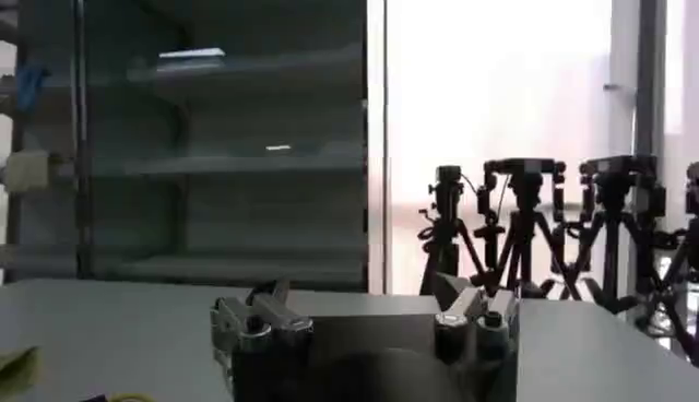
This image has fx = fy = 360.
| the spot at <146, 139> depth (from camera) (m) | 1.45 |
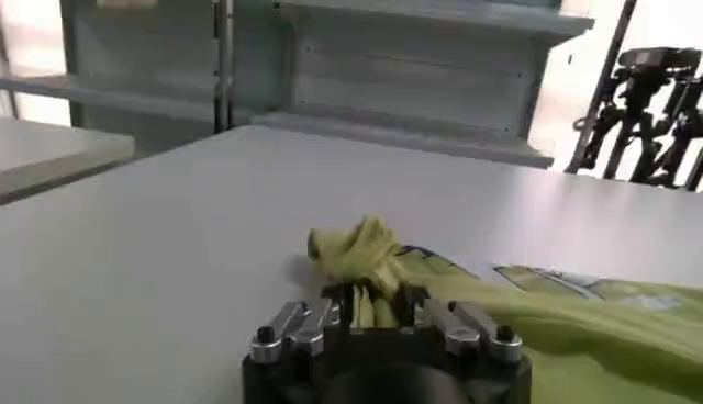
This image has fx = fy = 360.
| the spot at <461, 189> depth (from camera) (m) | 0.46 |
